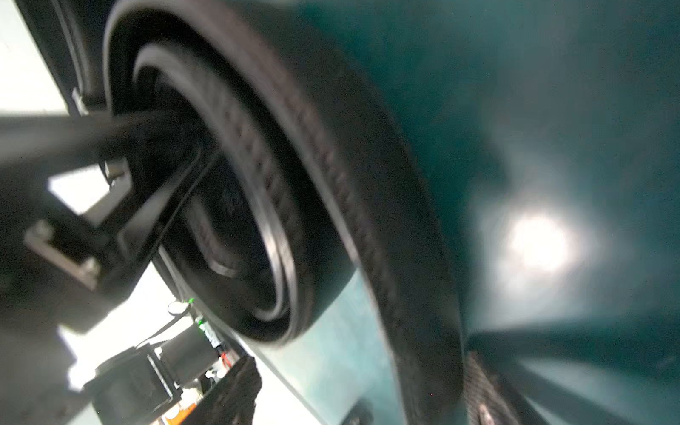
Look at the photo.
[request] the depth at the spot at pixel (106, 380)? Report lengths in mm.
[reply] 328 mm
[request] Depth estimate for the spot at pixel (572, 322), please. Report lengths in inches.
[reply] 2.8 in
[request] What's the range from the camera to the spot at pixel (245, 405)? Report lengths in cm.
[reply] 8.5 cm
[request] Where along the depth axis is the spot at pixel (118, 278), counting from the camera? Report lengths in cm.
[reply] 11.0 cm
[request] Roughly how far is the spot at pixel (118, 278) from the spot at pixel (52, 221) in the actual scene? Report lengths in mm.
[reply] 27 mm
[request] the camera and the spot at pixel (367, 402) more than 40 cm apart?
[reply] no
